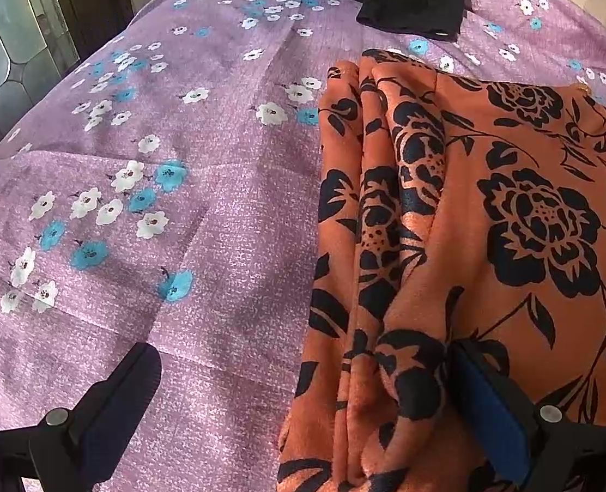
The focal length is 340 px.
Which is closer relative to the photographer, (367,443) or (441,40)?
(367,443)

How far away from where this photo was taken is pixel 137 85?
0.900 feet

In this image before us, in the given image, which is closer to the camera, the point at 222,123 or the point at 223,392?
the point at 223,392

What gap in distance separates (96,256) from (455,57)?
1.225 ft

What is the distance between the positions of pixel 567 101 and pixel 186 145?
11.69 inches

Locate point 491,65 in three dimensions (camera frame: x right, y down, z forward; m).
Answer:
(0.213, -0.203, 0.293)

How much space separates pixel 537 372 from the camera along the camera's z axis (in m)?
0.091

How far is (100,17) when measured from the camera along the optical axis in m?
0.629

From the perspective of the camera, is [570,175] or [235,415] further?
[570,175]

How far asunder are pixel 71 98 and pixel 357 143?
1.093 ft

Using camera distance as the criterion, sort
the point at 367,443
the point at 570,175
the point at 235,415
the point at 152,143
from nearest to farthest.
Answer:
the point at 367,443
the point at 235,415
the point at 570,175
the point at 152,143

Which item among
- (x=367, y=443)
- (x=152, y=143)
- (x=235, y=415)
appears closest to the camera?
(x=367, y=443)

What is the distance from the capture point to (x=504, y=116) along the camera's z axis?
0.178m

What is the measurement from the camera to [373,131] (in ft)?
0.530

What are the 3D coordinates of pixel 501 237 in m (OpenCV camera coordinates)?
(0.080, -0.004, 0.119)

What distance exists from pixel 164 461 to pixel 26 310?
0.123 metres

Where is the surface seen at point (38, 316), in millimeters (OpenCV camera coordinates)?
(-149, 40, 142)

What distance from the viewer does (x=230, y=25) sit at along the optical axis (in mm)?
338

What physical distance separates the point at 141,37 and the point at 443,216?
455 mm

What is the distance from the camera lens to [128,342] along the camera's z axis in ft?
0.446

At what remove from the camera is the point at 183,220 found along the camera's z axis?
0.177 m

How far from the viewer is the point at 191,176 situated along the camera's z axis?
0.647ft

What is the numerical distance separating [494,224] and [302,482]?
0.389 ft
